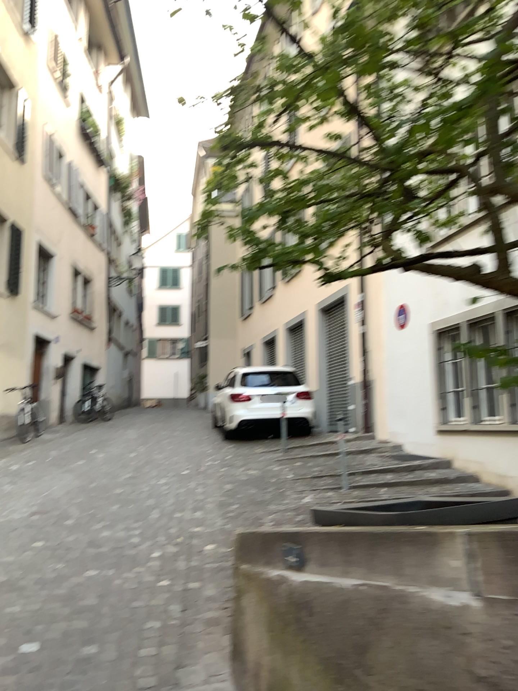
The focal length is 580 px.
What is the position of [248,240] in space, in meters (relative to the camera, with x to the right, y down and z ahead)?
(-0.05, -0.45, 2.54)

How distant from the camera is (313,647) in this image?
1.96 metres

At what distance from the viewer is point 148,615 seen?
123 inches

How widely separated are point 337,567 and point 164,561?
238 centimetres

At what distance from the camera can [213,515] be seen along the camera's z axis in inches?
196

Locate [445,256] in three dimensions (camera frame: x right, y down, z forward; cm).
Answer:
(79, -37, 248)

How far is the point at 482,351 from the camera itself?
7.32ft

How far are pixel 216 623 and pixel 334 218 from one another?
84.1 inches

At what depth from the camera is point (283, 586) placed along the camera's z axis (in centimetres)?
215

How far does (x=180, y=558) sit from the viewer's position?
3.98m

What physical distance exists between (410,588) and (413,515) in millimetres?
706

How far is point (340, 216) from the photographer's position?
7.49ft

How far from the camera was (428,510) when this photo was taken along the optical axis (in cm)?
228

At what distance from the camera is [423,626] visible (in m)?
1.49

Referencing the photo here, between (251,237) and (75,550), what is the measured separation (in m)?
2.85

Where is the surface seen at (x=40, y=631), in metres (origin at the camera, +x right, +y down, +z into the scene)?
(-1.13, 1.48, 2.96)
